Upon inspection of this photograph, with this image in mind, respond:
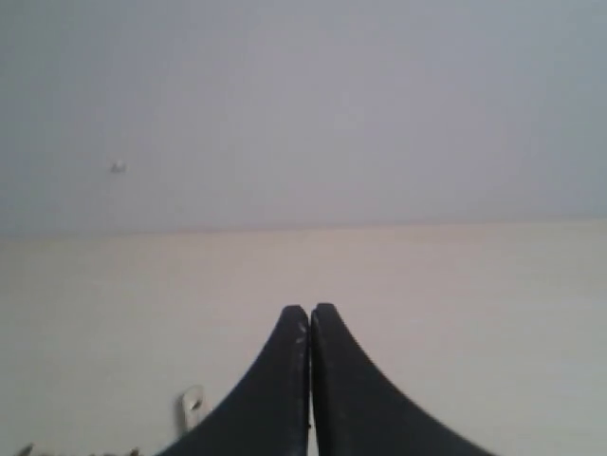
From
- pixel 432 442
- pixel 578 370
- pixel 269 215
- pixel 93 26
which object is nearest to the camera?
pixel 432 442

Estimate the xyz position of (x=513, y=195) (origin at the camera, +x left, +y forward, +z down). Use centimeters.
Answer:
(-30.0, 66.9, -2.1)

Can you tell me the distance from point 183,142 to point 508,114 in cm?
45.3

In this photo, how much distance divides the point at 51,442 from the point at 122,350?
4.88 inches

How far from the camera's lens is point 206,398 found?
50.6 centimetres

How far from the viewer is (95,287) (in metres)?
0.696

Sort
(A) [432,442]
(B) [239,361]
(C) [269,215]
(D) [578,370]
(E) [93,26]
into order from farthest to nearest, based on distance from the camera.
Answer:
(C) [269,215] > (E) [93,26] > (B) [239,361] > (D) [578,370] > (A) [432,442]

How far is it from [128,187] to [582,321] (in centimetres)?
65.9

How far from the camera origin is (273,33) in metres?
0.589

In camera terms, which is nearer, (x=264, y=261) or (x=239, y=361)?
(x=239, y=361)

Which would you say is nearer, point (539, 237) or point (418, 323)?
point (418, 323)

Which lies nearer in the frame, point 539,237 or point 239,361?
point 239,361

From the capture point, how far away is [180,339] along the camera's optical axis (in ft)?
1.926

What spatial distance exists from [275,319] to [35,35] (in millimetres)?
502

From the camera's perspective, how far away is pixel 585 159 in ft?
2.046

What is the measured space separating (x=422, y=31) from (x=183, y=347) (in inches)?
18.82

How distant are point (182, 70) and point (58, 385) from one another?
0.418 metres

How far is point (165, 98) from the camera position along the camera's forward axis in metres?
0.663

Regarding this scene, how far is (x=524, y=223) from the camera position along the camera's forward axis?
27.44 inches

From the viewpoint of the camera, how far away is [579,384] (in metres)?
0.462

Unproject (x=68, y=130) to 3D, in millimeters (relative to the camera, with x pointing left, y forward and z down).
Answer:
(356, 719, -121)

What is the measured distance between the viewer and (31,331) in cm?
63.0

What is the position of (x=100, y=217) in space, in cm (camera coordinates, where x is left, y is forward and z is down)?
(34.5, 80.2, 1.2)
